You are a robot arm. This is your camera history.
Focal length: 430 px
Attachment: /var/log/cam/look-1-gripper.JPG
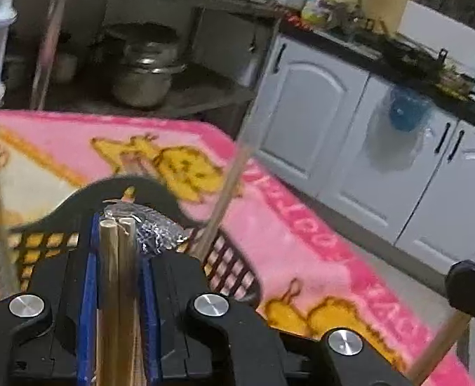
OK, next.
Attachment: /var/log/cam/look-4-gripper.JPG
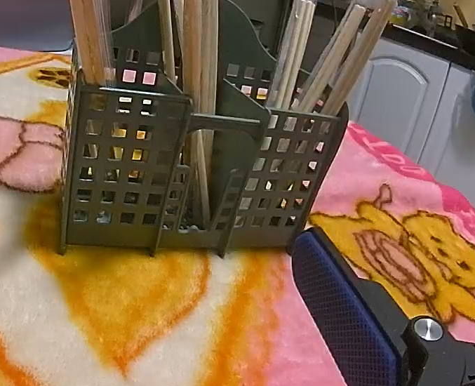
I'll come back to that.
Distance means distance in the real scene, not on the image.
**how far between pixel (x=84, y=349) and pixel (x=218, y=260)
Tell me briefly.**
Best guess: 0.119 metres.

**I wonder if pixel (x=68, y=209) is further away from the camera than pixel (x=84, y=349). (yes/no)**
Yes

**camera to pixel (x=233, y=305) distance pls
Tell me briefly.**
Around 0.258 metres.

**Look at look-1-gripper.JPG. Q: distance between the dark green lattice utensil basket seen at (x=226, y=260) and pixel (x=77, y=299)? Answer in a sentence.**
I'd say 0.265 metres.

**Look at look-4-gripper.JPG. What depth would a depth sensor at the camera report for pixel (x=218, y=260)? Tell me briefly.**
Around 0.292 metres.

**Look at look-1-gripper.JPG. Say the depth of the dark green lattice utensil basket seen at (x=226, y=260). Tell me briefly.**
Looks like 0.344 metres.

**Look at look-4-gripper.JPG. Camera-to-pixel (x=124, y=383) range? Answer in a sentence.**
The depth is 0.185 metres.

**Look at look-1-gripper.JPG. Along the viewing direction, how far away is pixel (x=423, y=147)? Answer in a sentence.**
The depth is 1.616 metres.

